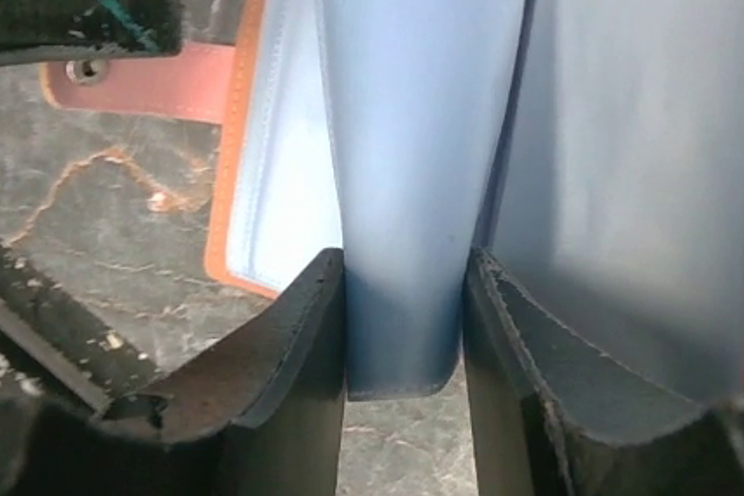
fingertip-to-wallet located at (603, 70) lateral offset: Right by 4 centimeters
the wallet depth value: 14 centimeters
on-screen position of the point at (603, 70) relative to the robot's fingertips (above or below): Above
